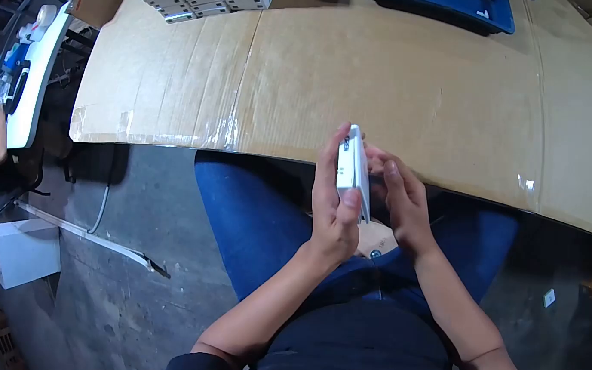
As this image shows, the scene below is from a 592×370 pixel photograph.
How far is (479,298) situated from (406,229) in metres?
0.299

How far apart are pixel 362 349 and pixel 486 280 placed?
32.9cm

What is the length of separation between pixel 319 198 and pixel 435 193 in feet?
1.631

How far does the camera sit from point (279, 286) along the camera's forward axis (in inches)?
13.39

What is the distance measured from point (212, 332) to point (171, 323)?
4.154ft

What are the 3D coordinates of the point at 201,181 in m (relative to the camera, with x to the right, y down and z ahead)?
(-0.214, -0.012, 0.574)

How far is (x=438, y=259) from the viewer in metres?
0.320

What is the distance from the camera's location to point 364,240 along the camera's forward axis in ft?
1.846

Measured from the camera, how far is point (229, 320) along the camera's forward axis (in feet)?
1.120

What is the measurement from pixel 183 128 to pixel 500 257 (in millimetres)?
699

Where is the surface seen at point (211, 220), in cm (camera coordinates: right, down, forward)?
(-18.1, 7.2, 54.4)

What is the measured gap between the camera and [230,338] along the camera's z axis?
0.327 meters

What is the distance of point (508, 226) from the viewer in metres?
0.408

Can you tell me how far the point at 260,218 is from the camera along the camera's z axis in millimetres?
489

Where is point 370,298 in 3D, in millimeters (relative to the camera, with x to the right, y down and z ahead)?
(115, 174, 371)

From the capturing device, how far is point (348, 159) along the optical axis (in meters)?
0.270

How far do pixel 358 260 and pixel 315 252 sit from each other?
7.52 inches

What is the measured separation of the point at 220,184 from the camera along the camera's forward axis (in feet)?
1.742
